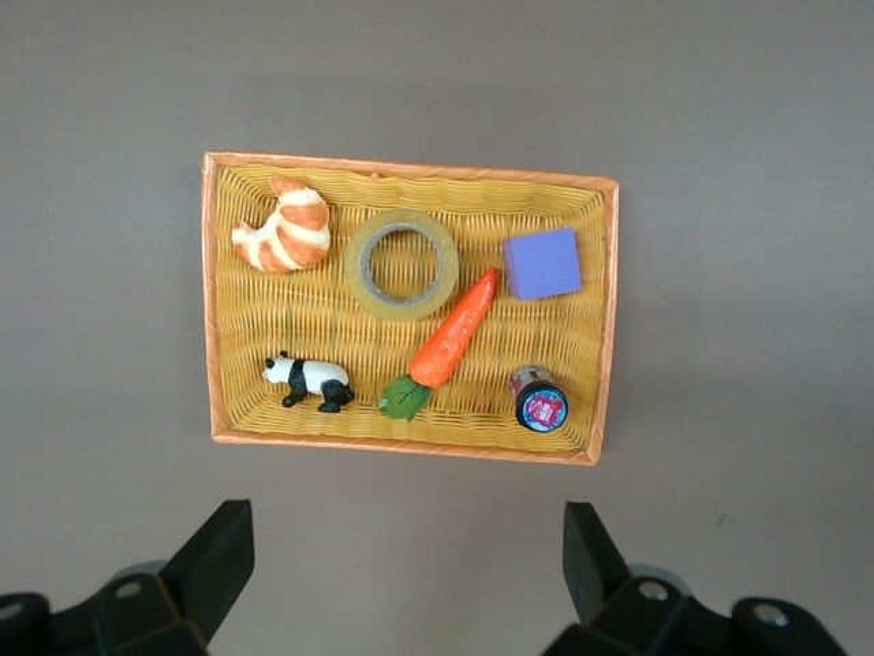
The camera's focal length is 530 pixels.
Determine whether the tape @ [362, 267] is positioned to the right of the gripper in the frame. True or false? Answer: False.
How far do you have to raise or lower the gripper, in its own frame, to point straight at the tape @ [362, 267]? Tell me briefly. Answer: Move 9.6 cm up.
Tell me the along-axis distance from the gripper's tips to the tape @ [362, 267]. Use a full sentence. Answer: Depth-wise, along the approach, the tape @ [362, 267] lies in front of the fingers by 37.4 cm.
